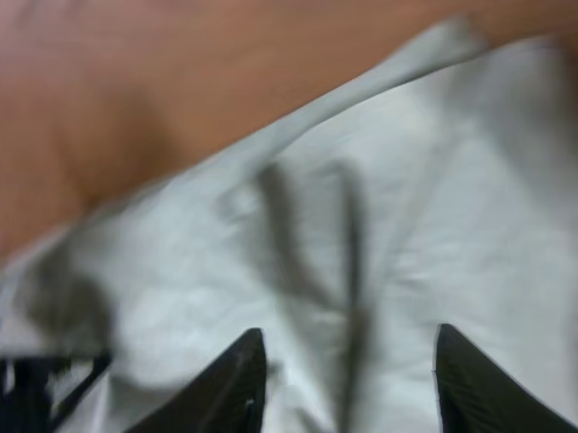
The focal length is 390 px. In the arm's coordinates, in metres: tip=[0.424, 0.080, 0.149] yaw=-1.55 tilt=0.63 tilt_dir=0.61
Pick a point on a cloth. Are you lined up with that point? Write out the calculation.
Cloth: pixel (364, 241)
Going straight down, the gripper lands at: (444, 291)
Offset right in the image ≈ -0.052 m
Offset up in the image ≈ 0.031 m
Image right, in the arm's axes = (cos(yaw), sin(yaw)) = (cos(-1.55), sin(-1.55)) = (0.021, -1.000)
Image up, in the arm's axes = (-sin(yaw), cos(yaw)) = (1.000, 0.021)
Move = offset right × image right + offset up × image up = -0.052 × (0.021, -1.000) + 0.031 × (1.000, 0.021) = (0.030, 0.053) m
Goal = tip + move = (0.424, 0.080) + (0.030, 0.053) = (0.454, 0.133) m
Distance to move = √(0.030² + 0.053²) = 0.061 m
Lined up (within 0.02 m)? 0.061 ≥ 0.02, so no
